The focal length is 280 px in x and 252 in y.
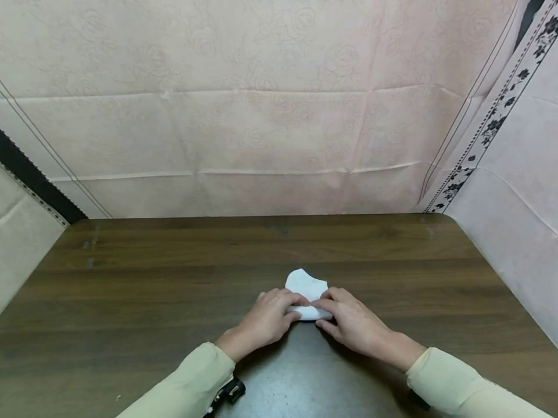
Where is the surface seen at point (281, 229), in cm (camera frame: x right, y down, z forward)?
(0.6, 5.7, 70.2)

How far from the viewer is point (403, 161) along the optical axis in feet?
2.038

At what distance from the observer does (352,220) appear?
2.404 ft

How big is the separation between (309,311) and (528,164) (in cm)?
52.7

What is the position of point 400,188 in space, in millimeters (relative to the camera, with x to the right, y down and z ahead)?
(302, -57, 684)

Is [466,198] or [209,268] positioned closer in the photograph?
[209,268]

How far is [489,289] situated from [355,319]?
358 mm

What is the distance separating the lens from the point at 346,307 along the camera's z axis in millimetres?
437

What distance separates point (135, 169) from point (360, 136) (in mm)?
478

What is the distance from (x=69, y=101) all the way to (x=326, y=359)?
64.4 cm

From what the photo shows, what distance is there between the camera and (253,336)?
1.281ft

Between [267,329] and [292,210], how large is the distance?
1.199 feet

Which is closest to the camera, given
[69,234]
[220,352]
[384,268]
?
[220,352]

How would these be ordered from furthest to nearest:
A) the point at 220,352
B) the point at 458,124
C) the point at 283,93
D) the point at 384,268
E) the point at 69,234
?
the point at 69,234 → the point at 384,268 → the point at 458,124 → the point at 283,93 → the point at 220,352

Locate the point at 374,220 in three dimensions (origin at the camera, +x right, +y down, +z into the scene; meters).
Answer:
(0.257, 0.033, 0.740)

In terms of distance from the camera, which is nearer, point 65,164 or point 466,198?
point 65,164

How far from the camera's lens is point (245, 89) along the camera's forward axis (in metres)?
0.479

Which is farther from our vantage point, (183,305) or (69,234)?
(69,234)

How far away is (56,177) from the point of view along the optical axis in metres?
0.591

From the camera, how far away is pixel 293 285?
1.756 feet

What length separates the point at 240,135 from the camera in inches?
21.47

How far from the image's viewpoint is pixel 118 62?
0.426m

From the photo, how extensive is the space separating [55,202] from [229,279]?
0.462m
